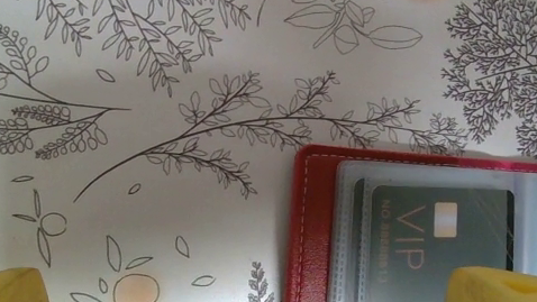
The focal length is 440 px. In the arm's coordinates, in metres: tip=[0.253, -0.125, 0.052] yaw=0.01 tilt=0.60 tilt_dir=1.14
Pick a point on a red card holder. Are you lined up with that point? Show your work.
Red card holder: at (316, 163)
Where the gripper would land if lowered vertically: (224, 249)
Error right in the image ≈ 0.028 m
Error up in the image ≈ 0.026 m
Image right, in the arm's axes = (cos(yaw), sin(yaw)) = (cos(0.01), sin(0.01)) = (1.000, 0.010)
Image up, in the arm's axes = (-sin(yaw), cos(yaw)) = (-0.010, 1.000)
Move = error right · image right + error up · image up = 0.028 · (1.000, 0.010) + 0.026 · (-0.010, 1.000) = (0.028, 0.026) m
Target = tip + move = (0.253, -0.125) + (0.028, 0.026) = (0.281, -0.099) m
Distance to move = √(0.028² + 0.026²) = 0.038 m
Lined up (within 0.02 m)? 0.038 ≥ 0.02, so no
